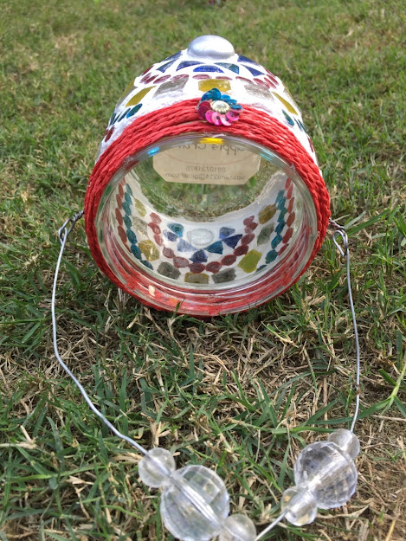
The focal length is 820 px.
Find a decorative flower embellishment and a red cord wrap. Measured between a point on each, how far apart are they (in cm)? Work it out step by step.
Decorative flower embellishment: pixel (218, 108), depth ~ 32.2 cm
Red cord wrap: pixel (192, 125), depth ~ 32.4 cm
Difference across the image ~ 1.2 cm
Depth difference = 32.4 - 32.2 = 0.2 cm
Total distance = sqrt(difference across the image**2 + depth difference**2) = sqrt(1.2**2 + 0.2**2) = 1.2 cm
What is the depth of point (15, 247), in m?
0.429
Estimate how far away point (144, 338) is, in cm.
38.3
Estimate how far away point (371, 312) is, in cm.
38.6
